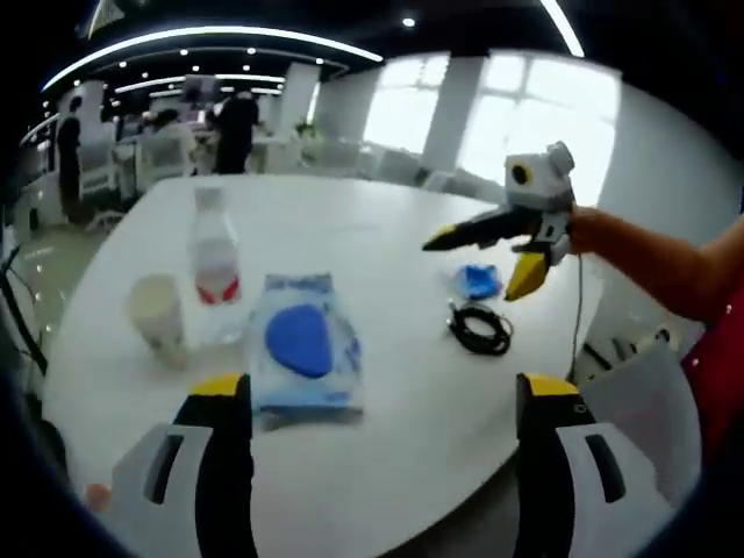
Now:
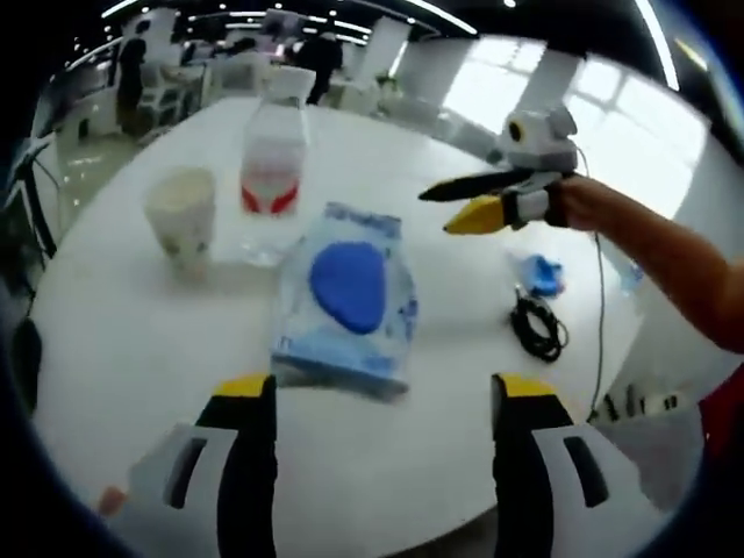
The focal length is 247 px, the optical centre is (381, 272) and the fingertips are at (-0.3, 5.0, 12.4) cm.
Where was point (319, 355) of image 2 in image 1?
[286, 401]
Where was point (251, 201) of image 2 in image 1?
[207, 296]
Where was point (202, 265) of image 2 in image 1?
[182, 353]
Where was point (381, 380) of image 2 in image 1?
[340, 409]
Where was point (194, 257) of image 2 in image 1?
[174, 348]
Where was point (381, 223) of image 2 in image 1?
[315, 283]
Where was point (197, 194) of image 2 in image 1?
[167, 300]
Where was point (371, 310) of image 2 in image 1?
[321, 358]
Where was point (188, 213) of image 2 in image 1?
[164, 315]
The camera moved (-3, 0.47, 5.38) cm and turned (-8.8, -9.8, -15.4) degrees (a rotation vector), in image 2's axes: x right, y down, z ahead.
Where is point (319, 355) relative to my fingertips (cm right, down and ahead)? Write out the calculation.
Match in image 1: (286, 401)
Lens distortion: too large to triangulate
Estimated depth ≈ 16.6 cm
Right of the camera ≈ -4.4 cm
Down from the camera ≈ 5.9 cm
Offset = (right, down, depth) - fingertips = (-4.4, 5.9, 16.6) - (-0.3, 5.0, 12.4) = (-4.1, 0.9, 4.2) cm
Between the fingers? no
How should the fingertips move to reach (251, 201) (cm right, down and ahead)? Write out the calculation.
Match in image 1: (207, 296)
Lens distortion: too large to triangulate
Estimated depth ≈ 16.5 cm
Right of the camera ≈ -10.0 cm
Down from the camera ≈ -5.4 cm
Offset = (right, down, depth) - fingertips = (-10.0, -5.4, 16.5) - (-0.3, 5.0, 12.4) = (-9.7, -10.4, 4.1) cm
Between the fingers? no
